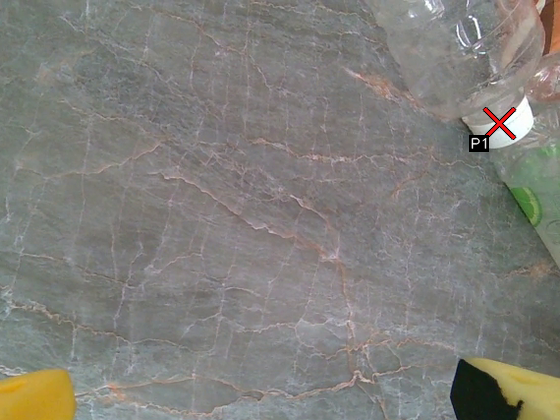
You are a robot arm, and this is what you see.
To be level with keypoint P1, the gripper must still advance 0.152 m.
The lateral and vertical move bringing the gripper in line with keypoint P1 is 0.131 m right and 0.036 m up.
